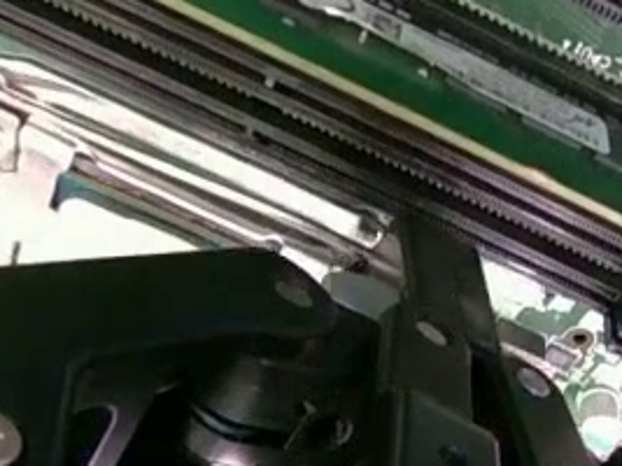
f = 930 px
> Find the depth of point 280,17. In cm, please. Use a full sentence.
The camera sees point 280,17 at a depth of 12.0 cm.
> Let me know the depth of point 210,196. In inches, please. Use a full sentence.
The range from the camera to point 210,196 is 6.6 in.
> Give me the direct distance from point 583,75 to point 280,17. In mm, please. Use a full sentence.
In the real scene, point 583,75 and point 280,17 are separated by 50 mm, point to point.
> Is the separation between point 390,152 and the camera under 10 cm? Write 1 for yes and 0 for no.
0
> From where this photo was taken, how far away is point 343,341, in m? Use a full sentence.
The z-distance from the camera to point 343,341 is 0.114 m.
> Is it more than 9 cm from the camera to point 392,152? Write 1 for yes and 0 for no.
1
